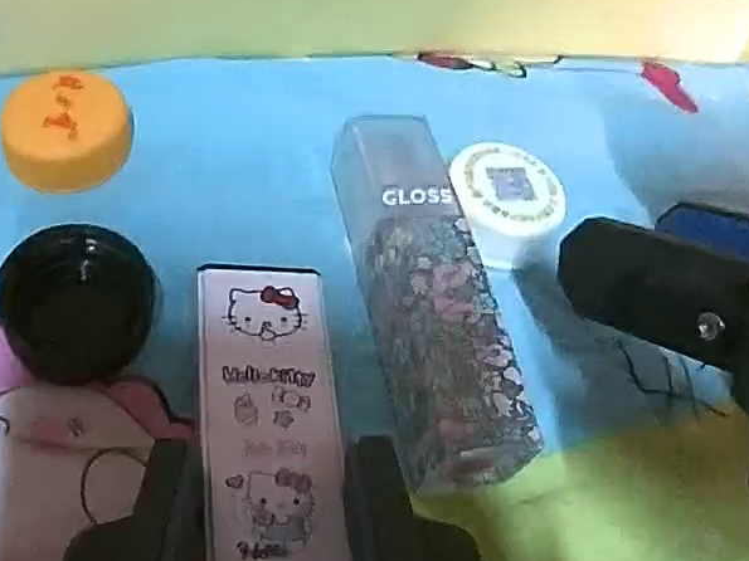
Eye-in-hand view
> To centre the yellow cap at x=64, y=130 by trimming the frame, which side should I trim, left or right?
Right.
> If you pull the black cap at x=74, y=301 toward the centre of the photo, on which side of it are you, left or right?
Right.
